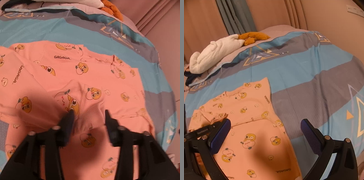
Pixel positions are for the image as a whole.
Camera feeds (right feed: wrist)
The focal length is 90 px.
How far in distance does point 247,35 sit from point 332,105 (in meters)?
0.826

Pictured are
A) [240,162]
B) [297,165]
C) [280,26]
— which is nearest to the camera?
[297,165]

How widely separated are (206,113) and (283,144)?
0.342 m

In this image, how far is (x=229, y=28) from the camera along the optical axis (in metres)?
0.924

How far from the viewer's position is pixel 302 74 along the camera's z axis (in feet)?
1.086

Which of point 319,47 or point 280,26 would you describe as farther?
point 280,26

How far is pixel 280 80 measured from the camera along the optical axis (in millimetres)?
336

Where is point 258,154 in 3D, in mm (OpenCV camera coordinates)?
(-34, 158, 162)

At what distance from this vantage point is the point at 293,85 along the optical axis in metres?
0.302

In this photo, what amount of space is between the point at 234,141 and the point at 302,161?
0.187 metres

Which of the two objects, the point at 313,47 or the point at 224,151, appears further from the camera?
the point at 313,47

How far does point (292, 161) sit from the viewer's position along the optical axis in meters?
0.139

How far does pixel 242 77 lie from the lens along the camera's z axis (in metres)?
0.423

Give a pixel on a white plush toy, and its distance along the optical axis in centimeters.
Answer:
(213, 52), 50.0 centimeters

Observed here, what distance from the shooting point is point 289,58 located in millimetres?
451

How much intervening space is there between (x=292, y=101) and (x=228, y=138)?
23.0 cm

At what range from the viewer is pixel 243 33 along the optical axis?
1.037 m

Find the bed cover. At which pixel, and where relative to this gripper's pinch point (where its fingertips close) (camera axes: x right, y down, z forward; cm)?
(315, 77), offset (16.5, -9.2, 16.8)

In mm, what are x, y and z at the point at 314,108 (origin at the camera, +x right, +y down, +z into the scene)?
(114, 51, 218)
